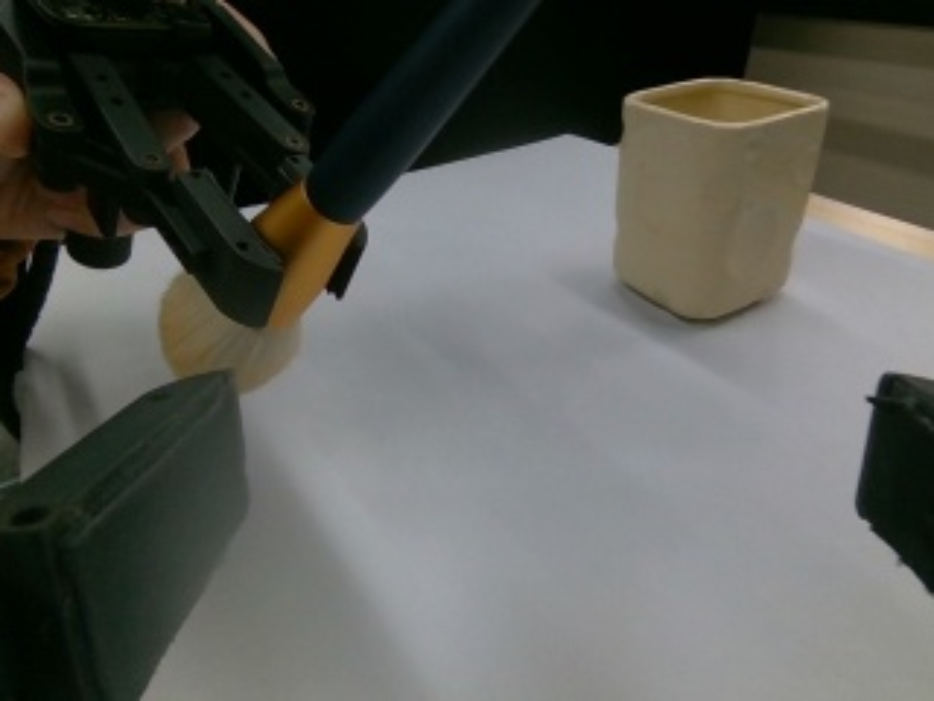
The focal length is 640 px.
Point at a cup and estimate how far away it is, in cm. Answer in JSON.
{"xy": [722, 135], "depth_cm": 28.6}
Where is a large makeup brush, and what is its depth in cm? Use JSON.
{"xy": [305, 223], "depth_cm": 15.6}
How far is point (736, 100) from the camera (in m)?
0.354
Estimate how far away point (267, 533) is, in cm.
23.9
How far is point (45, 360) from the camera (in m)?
0.342
